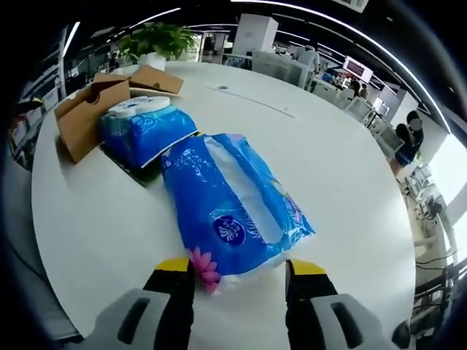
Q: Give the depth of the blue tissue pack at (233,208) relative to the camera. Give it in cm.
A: Around 9.1 cm.
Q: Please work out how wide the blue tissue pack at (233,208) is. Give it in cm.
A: About 8.0 cm.
